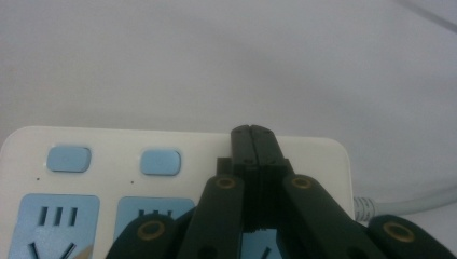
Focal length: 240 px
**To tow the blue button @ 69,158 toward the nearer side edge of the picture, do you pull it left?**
yes

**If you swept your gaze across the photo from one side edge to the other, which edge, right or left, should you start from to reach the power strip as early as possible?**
left

